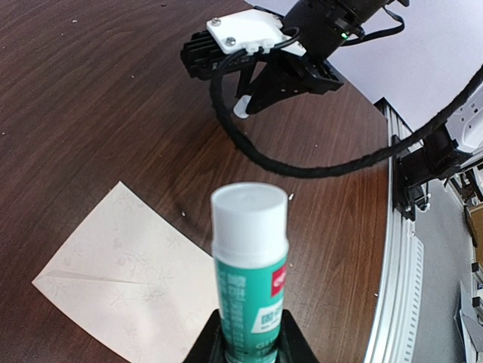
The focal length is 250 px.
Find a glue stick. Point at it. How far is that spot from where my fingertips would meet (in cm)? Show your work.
Where the fingertips would meet: pixel (250, 320), depth ≈ 9.3 cm
Glue stick: pixel (249, 211), depth ≈ 5.0 cm
Ahead = object depth − fingertip depth = 5.0 − 9.3 = -4.3 cm
Right of the fingertips ≈ -0.1 cm
Down from the fingertips ≈ -4.9 cm
Total distance = √(ahead² + right² + down²) = √((-4.3)² + (-0.1)² + (-4.9)²) = 6.5 cm
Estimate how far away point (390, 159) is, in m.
0.448
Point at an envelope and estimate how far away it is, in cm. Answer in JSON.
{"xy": [128, 277], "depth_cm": 17.2}
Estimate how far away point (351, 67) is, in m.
0.530
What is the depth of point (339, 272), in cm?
27.8
